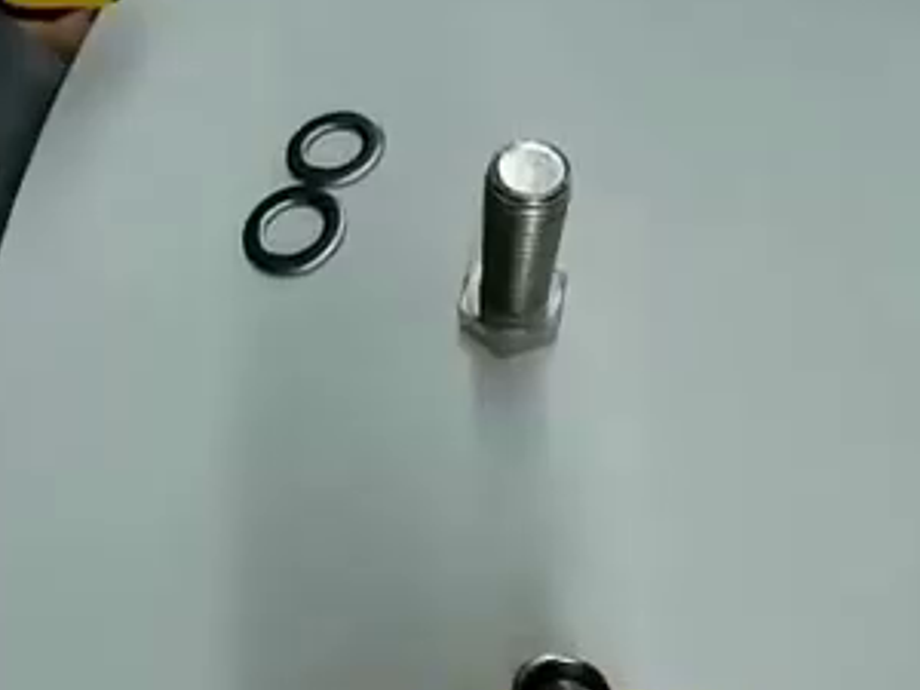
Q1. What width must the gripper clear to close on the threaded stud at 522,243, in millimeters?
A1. Around 19 mm.

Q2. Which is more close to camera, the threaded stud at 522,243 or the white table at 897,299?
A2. The threaded stud.

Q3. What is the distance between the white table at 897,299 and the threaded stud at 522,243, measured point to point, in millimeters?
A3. Around 152 mm.

